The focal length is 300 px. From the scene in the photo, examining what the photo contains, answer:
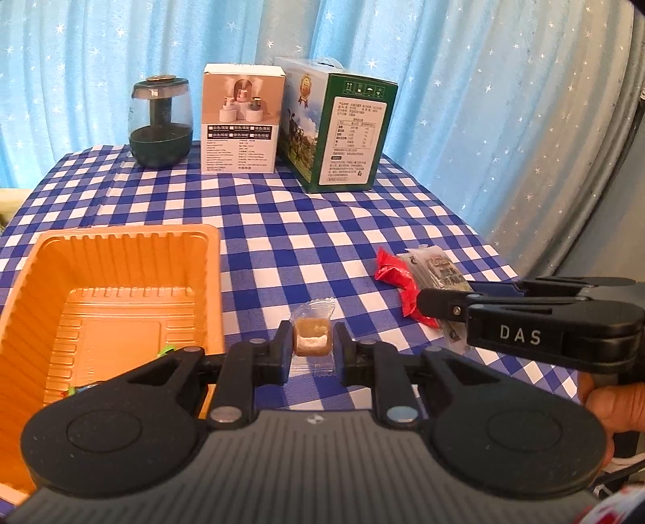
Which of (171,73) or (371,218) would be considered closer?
(371,218)

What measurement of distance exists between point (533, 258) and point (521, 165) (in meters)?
0.41

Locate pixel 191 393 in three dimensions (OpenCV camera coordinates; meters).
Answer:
(-0.035, 0.040, 0.075)

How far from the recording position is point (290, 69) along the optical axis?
1.567 ft

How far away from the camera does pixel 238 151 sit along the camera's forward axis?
0.48 m

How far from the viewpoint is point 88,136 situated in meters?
0.68

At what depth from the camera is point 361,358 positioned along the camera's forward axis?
0.327ft

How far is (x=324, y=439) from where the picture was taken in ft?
0.17

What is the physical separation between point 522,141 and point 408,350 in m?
0.94

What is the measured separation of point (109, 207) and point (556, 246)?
4.810 feet

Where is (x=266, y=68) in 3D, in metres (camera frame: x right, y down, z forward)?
(-0.083, -0.319, 0.440)

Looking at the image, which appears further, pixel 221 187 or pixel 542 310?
pixel 221 187

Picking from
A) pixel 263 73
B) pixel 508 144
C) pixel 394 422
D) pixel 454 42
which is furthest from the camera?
pixel 508 144

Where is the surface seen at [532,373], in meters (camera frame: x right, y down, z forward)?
(0.272, 0.148, 0.283)

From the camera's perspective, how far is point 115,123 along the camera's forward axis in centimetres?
68.0

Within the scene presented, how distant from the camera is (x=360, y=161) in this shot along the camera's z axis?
1.592ft

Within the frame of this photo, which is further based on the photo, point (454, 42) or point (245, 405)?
point (454, 42)

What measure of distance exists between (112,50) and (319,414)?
92.2 centimetres

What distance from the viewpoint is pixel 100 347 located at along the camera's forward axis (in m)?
0.22

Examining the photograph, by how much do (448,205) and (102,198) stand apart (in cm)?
94.9

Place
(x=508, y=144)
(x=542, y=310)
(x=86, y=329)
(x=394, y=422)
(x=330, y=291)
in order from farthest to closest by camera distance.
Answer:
(x=508, y=144) → (x=330, y=291) → (x=86, y=329) → (x=542, y=310) → (x=394, y=422)

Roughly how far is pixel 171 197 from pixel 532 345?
0.47m

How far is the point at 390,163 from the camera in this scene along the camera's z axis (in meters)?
0.66
